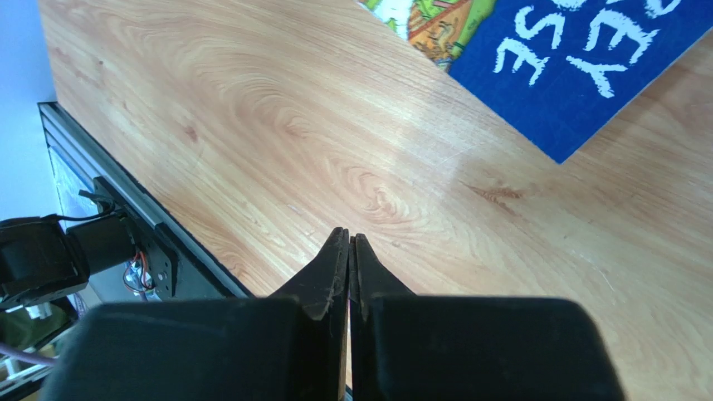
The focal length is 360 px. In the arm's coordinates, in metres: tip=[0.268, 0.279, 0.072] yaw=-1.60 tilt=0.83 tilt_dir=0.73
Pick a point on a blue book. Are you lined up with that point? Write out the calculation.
Blue book: pixel (555, 59)
Spot straight below the gripper: (417, 203)
Error right in the picture: about 0.062 m
Error up in the picture: about 0.069 m
Picture right, in the arm's axes = (cos(yaw), sin(yaw)) = (cos(-1.60), sin(-1.60)) = (-0.029, -1.000)
Picture up, in the arm's axes = (-sin(yaw), cos(yaw)) = (1.000, -0.029)
Move = error right * picture right + error up * picture up = 0.062 * (-0.029, -1.000) + 0.069 * (1.000, -0.029) = (0.067, -0.064) m
Goal = tip + move = (0.268, 0.279) + (0.067, -0.064) = (0.335, 0.215) m
Distance to move = sqrt(0.067^2 + (-0.064)^2) = 0.093 m
Lined up (within 0.02 m)? 0.093 >= 0.02, so no
